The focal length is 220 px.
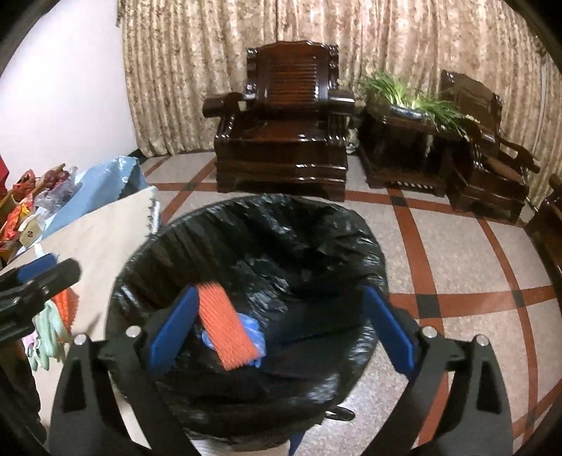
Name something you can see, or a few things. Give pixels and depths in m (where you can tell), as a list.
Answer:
- orange foam net [227,328]
- dark wooden side table [397,154]: 1.341 m
- black-lined waste bin [246,246]: 0.368 m
- beige-covered worktop [105,228]: 0.362 m
- green leafy potted plant [430,107]: 0.955 m
- blue plastic bag [255,332]: 0.310 m

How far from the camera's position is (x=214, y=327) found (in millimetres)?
278

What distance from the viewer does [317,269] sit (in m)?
0.30

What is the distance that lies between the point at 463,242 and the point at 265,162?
4.044 ft

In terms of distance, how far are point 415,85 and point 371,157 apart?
86.1 centimetres

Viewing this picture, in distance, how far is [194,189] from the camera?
142.9 centimetres

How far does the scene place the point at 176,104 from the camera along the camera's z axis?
5.619ft

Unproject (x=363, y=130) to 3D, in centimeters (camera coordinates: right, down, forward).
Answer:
(63.3, -77.3, 146.4)

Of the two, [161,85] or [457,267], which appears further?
[161,85]

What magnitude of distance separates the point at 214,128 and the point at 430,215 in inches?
78.27

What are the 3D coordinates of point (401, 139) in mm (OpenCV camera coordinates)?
(841, -639, 1246)

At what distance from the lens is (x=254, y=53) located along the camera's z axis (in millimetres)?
1222

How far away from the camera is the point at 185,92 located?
5.377 ft

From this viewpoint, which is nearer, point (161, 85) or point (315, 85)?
point (315, 85)

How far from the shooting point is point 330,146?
1.03 metres

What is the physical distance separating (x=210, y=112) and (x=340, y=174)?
0.81 meters

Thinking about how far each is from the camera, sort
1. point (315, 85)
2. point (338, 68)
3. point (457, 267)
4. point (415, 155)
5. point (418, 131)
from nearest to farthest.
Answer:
1. point (457, 267)
2. point (418, 131)
3. point (338, 68)
4. point (315, 85)
5. point (415, 155)

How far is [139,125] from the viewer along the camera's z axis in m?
1.88
